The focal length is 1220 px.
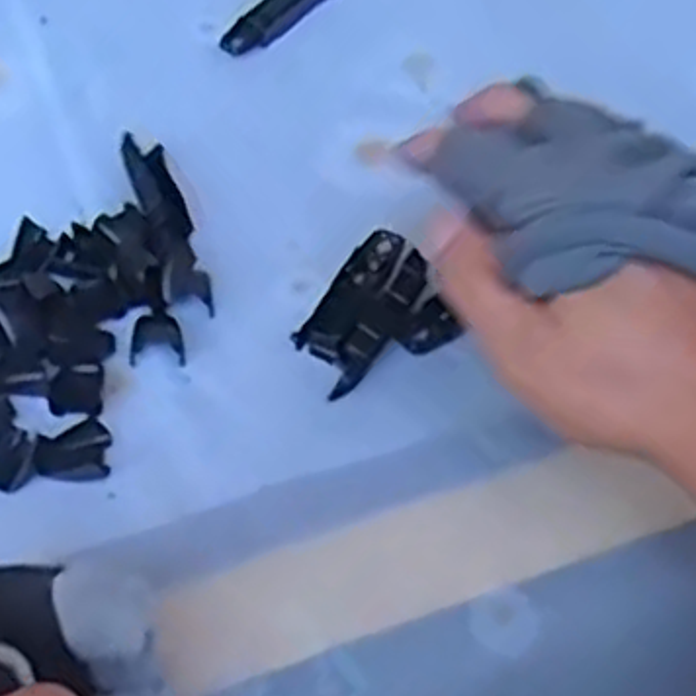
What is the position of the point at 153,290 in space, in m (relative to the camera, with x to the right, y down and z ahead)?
(-0.071, -0.021, 0.441)

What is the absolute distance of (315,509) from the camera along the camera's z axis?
0.40 metres

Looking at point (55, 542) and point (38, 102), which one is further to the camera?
point (38, 102)

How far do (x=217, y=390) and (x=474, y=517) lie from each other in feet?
0.32

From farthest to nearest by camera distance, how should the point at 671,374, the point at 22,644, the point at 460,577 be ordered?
1. the point at 460,577
2. the point at 671,374
3. the point at 22,644

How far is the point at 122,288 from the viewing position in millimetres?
443

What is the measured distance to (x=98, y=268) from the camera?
447 mm

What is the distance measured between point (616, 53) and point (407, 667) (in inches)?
11.29

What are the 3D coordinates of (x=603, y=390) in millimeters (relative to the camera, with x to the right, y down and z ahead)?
(73, 12, 354)

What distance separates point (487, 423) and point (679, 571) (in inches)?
3.03

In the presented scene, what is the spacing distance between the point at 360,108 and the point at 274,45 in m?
0.05

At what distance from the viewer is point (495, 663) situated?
1.243ft

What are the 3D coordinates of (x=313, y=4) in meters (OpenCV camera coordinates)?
(-0.015, -0.152, 0.548)

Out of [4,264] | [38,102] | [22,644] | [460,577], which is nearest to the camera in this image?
[22,644]

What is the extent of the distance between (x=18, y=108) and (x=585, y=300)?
26.8 cm

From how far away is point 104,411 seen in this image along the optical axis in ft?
1.35

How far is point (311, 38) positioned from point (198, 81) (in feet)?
0.18

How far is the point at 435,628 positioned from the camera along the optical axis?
1.224 feet

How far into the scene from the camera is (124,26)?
538 millimetres

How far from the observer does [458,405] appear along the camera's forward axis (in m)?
0.42

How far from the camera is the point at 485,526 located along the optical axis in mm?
397

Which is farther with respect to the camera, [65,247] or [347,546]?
[65,247]

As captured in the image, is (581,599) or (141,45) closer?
(581,599)
